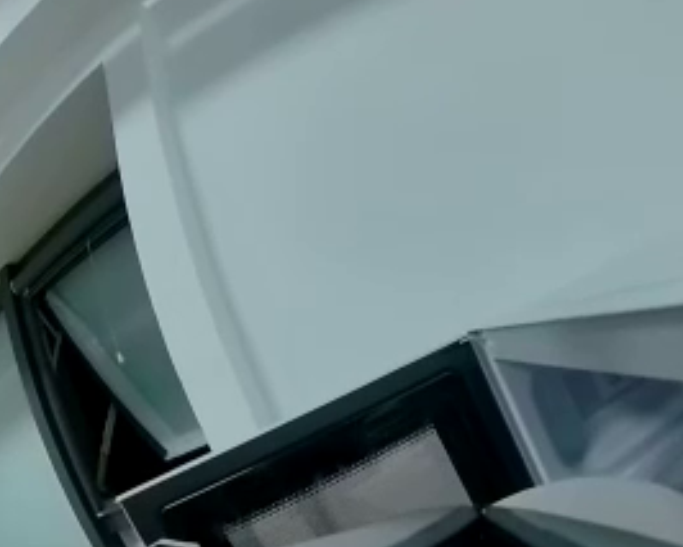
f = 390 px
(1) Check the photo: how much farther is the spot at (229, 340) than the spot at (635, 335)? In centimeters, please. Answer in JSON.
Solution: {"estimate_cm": 49.5}
